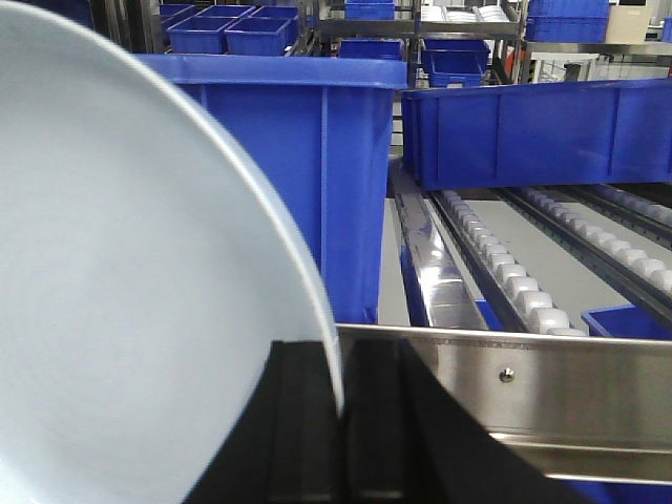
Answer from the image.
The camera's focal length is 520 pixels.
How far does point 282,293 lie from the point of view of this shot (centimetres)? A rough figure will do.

12 centimetres

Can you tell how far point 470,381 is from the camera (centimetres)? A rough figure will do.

32 centimetres

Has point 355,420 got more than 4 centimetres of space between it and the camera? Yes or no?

yes

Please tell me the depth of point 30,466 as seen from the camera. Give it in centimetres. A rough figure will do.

16 centimetres

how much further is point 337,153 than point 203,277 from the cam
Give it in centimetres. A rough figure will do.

16 centimetres

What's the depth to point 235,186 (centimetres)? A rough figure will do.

12 centimetres

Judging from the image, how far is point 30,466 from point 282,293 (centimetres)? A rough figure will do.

10 centimetres

